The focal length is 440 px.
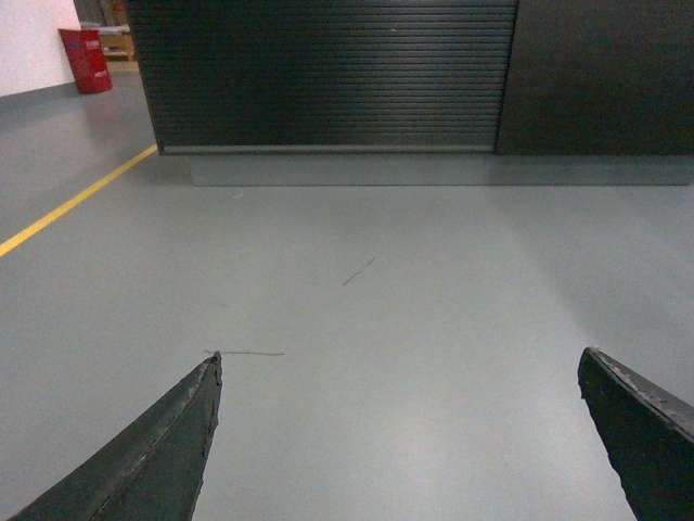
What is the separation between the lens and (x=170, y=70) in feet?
5.264

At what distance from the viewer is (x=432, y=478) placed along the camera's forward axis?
717 mm

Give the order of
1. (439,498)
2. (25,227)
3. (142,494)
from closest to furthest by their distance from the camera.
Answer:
1. (142,494)
2. (439,498)
3. (25,227)

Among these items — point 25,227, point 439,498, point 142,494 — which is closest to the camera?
point 142,494

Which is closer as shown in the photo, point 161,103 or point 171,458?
point 171,458

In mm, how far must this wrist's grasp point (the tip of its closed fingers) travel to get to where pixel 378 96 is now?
1682

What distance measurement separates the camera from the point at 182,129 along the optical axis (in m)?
1.712

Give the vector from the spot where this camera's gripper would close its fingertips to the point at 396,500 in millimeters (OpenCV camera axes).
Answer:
(56, 343, 584)

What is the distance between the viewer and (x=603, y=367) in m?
0.090

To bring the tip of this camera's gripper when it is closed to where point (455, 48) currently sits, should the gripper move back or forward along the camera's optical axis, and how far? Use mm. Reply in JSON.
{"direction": "forward", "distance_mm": 1457}

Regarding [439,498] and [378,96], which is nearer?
[439,498]

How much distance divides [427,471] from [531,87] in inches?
56.26

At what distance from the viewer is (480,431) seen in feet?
2.595

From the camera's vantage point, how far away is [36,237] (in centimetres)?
146.6

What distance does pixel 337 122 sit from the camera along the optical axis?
1.691m

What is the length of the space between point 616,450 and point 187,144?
6.177 ft

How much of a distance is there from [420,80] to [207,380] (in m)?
1.704

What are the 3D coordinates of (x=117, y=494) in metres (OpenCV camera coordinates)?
(-0.035, 0.034, 0.065)

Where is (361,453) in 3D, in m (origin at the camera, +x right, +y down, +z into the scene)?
(0.011, 0.320, 0.756)

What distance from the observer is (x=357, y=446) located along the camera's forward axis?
2.515ft

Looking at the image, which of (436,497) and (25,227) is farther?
(25,227)

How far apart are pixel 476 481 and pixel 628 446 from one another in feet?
2.355

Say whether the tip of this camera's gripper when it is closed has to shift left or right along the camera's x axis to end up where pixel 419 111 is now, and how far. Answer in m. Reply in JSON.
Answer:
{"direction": "right", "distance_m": 0.235}

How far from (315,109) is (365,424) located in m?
1.257

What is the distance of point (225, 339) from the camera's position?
3.306ft

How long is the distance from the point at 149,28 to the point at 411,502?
5.569ft

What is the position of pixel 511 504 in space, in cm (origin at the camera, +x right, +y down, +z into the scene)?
(24.4, 36.9, 68.0)
